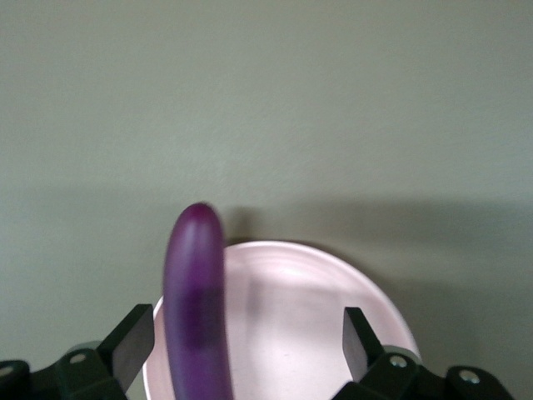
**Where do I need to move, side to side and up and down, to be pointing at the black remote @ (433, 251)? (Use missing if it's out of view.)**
missing

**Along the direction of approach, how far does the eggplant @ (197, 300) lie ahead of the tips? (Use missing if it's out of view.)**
Approximately 2.5 cm

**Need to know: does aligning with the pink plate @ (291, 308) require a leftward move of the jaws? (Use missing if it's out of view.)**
No

